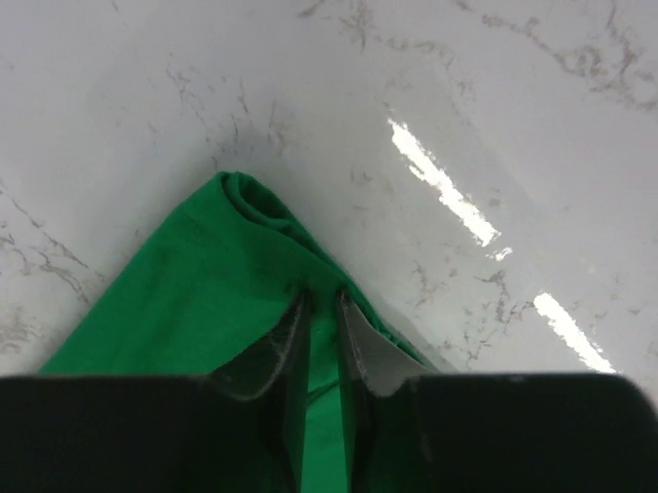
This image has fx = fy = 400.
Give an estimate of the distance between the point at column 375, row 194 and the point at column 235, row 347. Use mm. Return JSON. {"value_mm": 82}
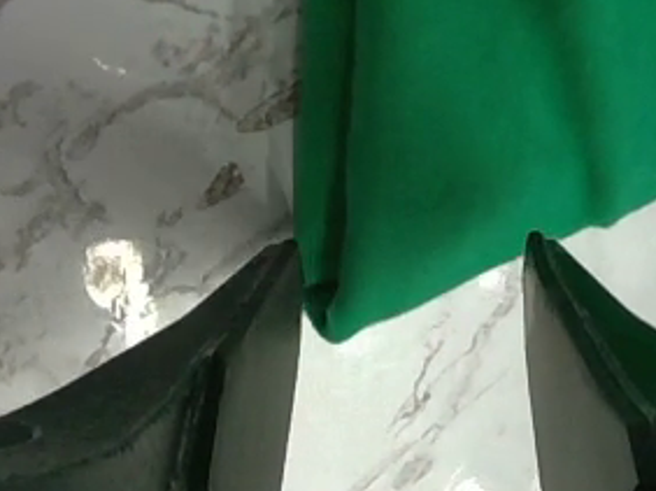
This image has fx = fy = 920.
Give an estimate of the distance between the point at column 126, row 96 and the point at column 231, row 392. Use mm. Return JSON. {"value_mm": 48}
